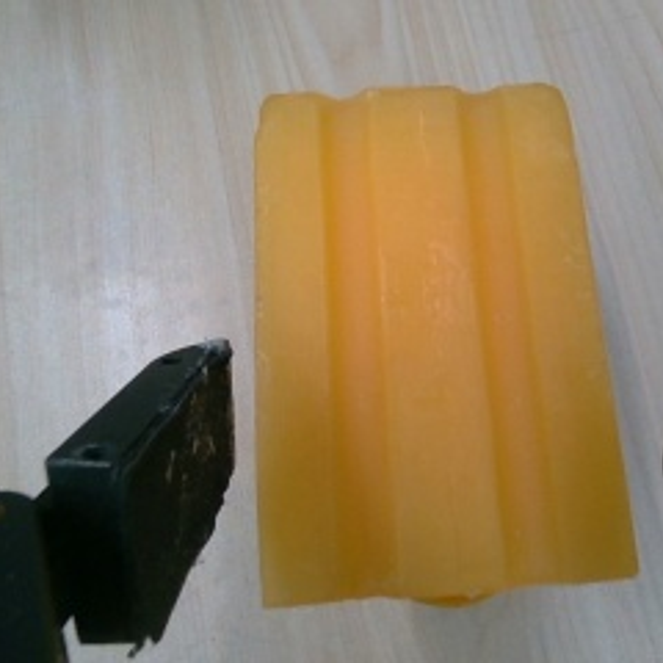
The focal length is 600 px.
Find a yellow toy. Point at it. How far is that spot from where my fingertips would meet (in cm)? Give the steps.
Where the fingertips would meet: at (438, 366), depth ~ 11.2 cm
Yellow toy: at (443, 343), depth ~ 12.0 cm
Ahead = object depth - fingertip depth = 12.0 - 11.2 = 0.8 cm
Right of the fingertips ~ 0.2 cm
Down from the fingertips ~ -0.4 cm
Straight-line distance = sqrt(ahead**2 + right**2 + down**2) = sqrt(0.8**2 + 0.2**2 + (-0.4)**2) = 0.9 cm
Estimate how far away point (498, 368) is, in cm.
12.0
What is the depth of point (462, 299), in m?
0.123
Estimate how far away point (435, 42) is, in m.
0.238
